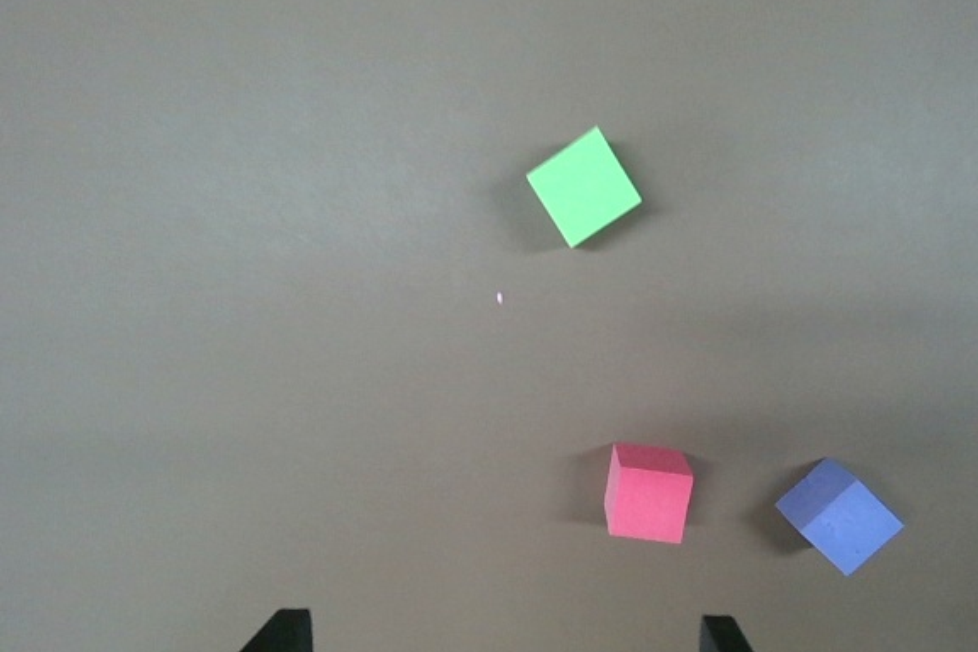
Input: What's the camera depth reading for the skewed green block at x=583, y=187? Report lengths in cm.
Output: 47.1
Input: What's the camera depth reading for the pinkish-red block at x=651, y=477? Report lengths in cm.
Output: 52.3
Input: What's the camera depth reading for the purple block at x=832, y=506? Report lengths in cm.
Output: 52.6
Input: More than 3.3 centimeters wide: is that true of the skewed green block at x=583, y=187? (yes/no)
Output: Yes.
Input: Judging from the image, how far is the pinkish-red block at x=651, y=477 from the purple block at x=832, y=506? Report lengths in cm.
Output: 14.9
